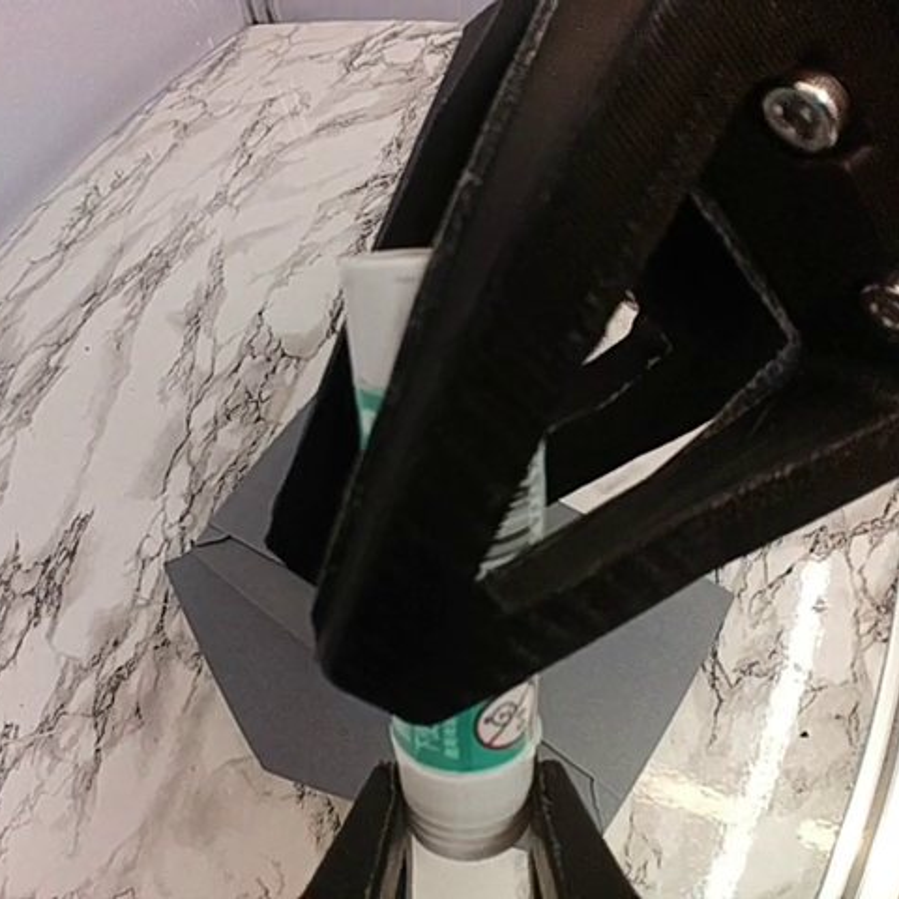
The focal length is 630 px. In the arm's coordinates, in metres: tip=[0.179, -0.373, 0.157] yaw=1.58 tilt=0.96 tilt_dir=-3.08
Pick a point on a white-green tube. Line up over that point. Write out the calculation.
White-green tube: at (463, 766)
Where the gripper would land: (470, 791)
Offset right in the picture ≈ 0.000 m
Offset up in the picture ≈ 0.003 m
Picture right, in the arm's axes = (cos(yaw), sin(yaw)) = (cos(1.58), sin(1.58)) = (-0.009, 1.000)
Picture up, in the arm's axes = (-sin(yaw), cos(yaw)) = (-1.000, -0.009)
Move = offset right · picture right + offset up · picture up = 0.000 · (-0.009, 1.000) + 0.003 · (-1.000, -0.009) = (-0.003, 0.000) m
Goal = tip + move = (0.179, -0.373) + (-0.003, 0.000) = (0.176, -0.373) m
Length of the move = √((-0.003)² + 0.000²) = 0.003 m
Lined up before the move (within 0.02 m)? 0.003 < 0.02, so yes
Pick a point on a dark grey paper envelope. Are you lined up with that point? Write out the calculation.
Dark grey paper envelope: at (609, 701)
Where the gripper would land: (470, 791)
Offset right in the picture ≈ 0.042 m
Offset up in the picture ≈ 0.035 m
Picture right, in the arm's axes = (cos(yaw), sin(yaw)) = (cos(1.58), sin(1.58)) = (-0.009, 1.000)
Picture up, in the arm's axes = (-sin(yaw), cos(yaw)) = (-1.000, -0.009)
Move = offset right · picture right + offset up · picture up = 0.042 · (-0.009, 1.000) + 0.035 · (-1.000, -0.009) = (-0.035, 0.042) m
Goal = tip + move = (0.179, -0.373) + (-0.035, 0.042) = (0.144, -0.331) m
Length of the move = √((-0.035)² + 0.042²) = 0.055 m
Lined up (within 0.02 m)? 0.055 ≥ 0.02, so no
